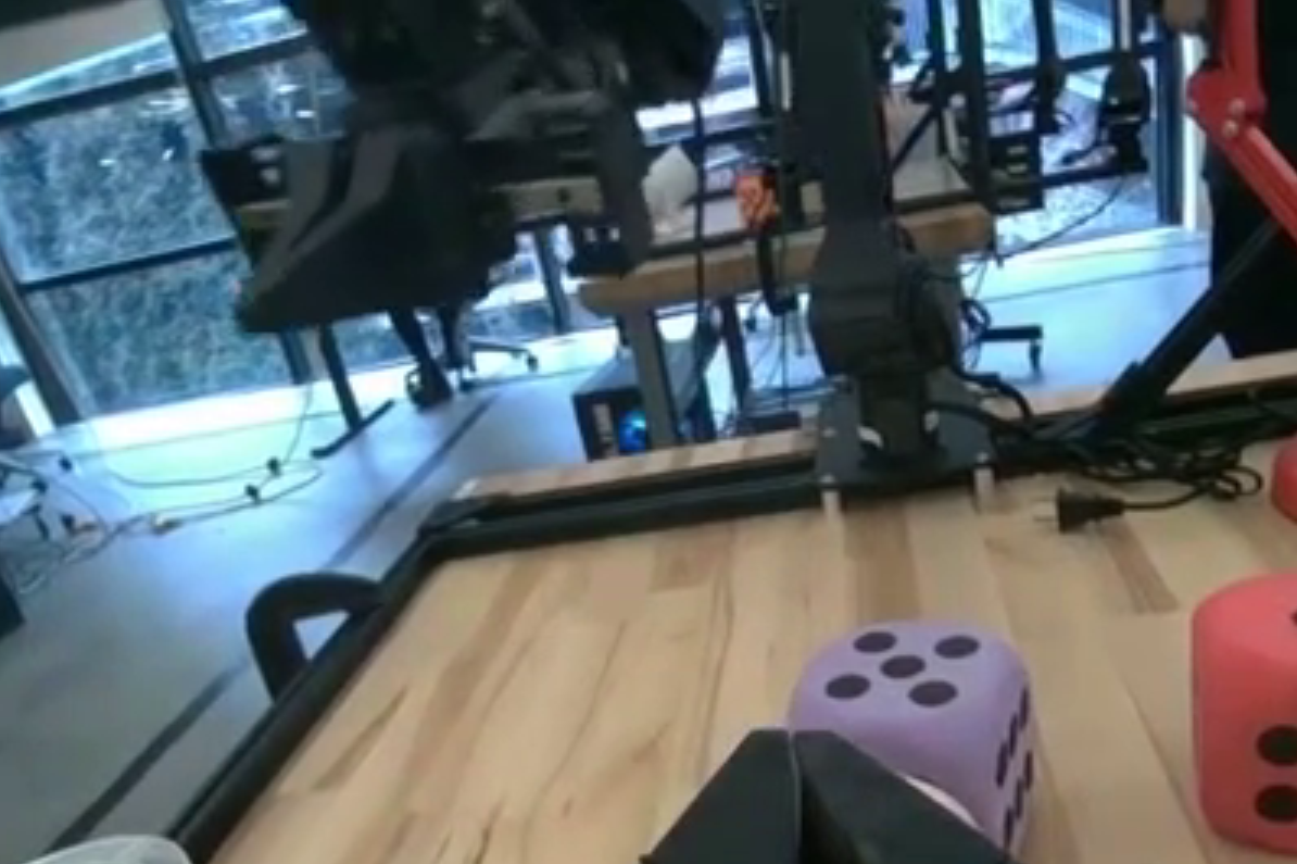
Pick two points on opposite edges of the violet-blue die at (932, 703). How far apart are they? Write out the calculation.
Real span ~ 9.0 cm
Edge pixels: (831, 646), (1034, 762)
Apparent span = sqrt((1034 - 831)**2 + (762 - 646)**2) = 234 px
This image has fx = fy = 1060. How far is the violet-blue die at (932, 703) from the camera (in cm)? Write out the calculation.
Depth = focal length * real span / apparent span = 1060 * 9.0 / 234 = 40.8 cm
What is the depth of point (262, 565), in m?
3.65
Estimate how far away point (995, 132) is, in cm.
229.6
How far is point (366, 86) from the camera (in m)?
0.36
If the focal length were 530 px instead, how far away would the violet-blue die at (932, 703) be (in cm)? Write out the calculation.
Depth = focal length * real span / apparent span = 530 * 9.0 / 234 = 20.4 cm
